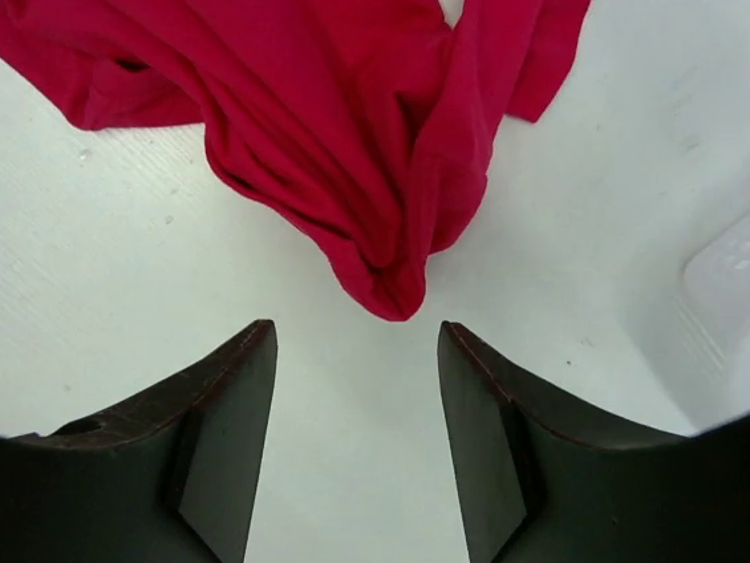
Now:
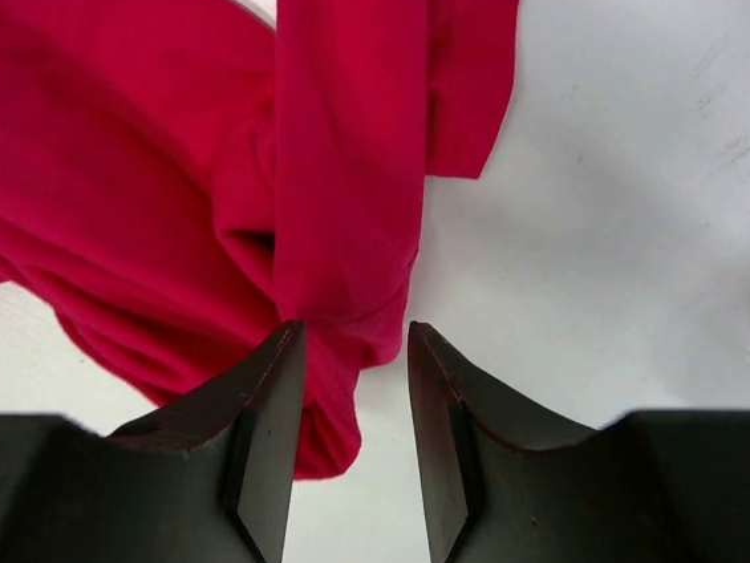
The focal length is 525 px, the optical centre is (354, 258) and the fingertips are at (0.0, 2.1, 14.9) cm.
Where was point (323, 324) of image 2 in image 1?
[444, 178]
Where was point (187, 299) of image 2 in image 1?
[339, 144]
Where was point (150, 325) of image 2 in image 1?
[300, 161]
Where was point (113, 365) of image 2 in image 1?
[259, 191]
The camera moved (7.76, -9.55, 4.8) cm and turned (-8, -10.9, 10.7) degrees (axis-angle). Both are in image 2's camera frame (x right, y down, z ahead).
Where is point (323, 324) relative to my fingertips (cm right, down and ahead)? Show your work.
Same point in image 1: (444, 178)
Lens distortion: small
Without the rotation = (444, 178) rotated by (8, 10.9, -10.7) degrees = (531, 68)
Parallax in y = 68 − 324 = -256 px
Pixels from centre = 68 − 258 = -190 px
Depth = (focal length × move down − pixels from centre × move ahead) / parallax = (525 × (-9.55) − (-190) × 4.8) / (-256) = (-5013.75 − (-912)) / (-256) = -4101.75 / (-256) = 16.0 cm
Right of the camera = (x − centre x) × depth / focal length = (323 − 354) × 16.0 / 525 = -0.9 cm
Down from the camera = (y − centre y) × depth / focal length = (324 − 258) × 16.0 / 525 = 2.0 cm
From the fingertips = (right, down, depth) − fingertips = (-0.9, 2.0, 16.0) − (0.0, 2.1, 14.9) = (-0.9, -0.1, 1.1) cm
Between the fingers? maybe
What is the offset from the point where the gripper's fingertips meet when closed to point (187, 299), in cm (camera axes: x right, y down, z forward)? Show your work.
Same point in image 1: (339, 144)
Lens distortion: small
Without the rotation = (339, 144) rotated by (8, 10.9, -10.7) degrees = (411, 59)
Parallax in y = 59 − 299 = -240 px
Pixels from centre = 59 − 258 = -199 px
Depth = (focal length × move down − pixels from centre × move ahead) / parallax = (525 × (-9.55) − (-199) × 4.8) / (-240) = (-5013.75 − (-955.2)) / (-240) = -4058.55 / (-240) = 16.9 cm
Right of the camera = (x − centre x) × depth / focal length = (187 − 354) × 16.9 / 525 = -5.4 cm
Down from the camera = (y − centre y) × depth / focal length = (299 − 258) × 16.9 / 525 = 1.3 cm
From the fingertips = (right, down, depth) − fingertips = (-5.4, 1.3, 16.9) − (0.0, 2.1, 14.9) = (-5.4, -0.8, 2.0) cm
Between the fingers? no
